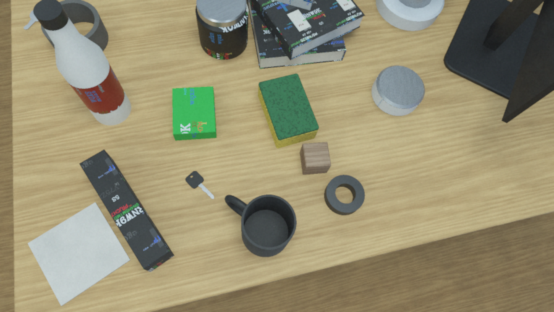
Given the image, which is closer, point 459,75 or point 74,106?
point 74,106

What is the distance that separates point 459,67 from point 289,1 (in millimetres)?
333

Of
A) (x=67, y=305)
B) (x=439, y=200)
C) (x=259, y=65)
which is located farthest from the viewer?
(x=259, y=65)

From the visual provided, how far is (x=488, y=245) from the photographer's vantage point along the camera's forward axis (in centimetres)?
127.3

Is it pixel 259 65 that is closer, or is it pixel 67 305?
pixel 67 305

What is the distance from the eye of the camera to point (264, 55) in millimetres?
670

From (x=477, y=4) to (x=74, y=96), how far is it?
0.770 metres

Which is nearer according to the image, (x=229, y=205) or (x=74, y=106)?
(x=229, y=205)

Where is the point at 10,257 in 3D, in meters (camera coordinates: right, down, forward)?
(-0.774, 0.294, 1.143)

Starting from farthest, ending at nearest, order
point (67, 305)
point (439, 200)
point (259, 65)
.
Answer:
point (259, 65) > point (439, 200) > point (67, 305)

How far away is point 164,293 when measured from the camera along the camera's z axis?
0.551 m

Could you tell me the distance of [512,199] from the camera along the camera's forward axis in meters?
0.646

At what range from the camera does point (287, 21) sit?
66.0 cm

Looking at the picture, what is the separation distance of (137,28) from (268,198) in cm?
40.8

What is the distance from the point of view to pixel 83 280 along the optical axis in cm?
54.5

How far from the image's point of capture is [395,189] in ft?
2.085

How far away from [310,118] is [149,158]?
263mm

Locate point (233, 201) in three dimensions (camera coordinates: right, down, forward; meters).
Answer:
(-0.059, 0.062, 0.535)

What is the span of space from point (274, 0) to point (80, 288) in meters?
0.537

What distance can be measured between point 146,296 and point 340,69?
0.488 m

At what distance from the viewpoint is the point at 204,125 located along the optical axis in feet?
2.034

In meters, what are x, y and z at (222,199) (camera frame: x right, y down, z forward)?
(-0.084, 0.066, 0.606)

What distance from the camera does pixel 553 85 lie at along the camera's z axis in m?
0.451
